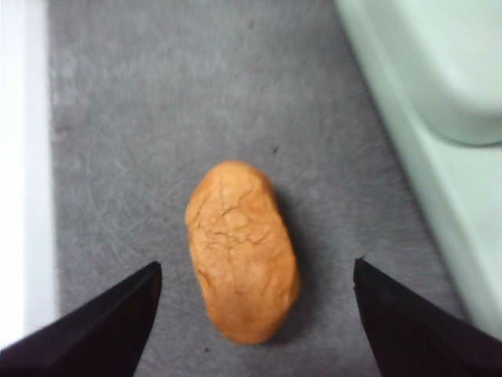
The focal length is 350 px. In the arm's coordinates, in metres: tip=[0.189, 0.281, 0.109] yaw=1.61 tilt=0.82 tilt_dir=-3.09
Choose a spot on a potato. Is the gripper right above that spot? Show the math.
Potato: at (241, 250)
Where the gripper would land: (259, 290)
Error right in the image ≈ -0.008 m
Error up in the image ≈ 0.017 m
Image right, in the arm's axes = (cos(yaw), sin(yaw)) = (cos(1.61), sin(1.61)) = (-0.039, 0.999)
Image up, in the arm's axes = (-sin(yaw), cos(yaw)) = (-0.999, -0.039)
Move = error right * image right + error up * image up = -0.008 * (-0.039, 0.999) + 0.017 * (-0.999, -0.039) = (-0.017, -0.009) m
Goal = tip + move = (0.189, 0.281) + (-0.017, -0.009) = (0.172, 0.272) m
Distance to move = sqrt((-0.017)^2 + (-0.009)^2) = 0.019 m
Lined up (within 0.02 m)? 0.019 < 0.02, so yes
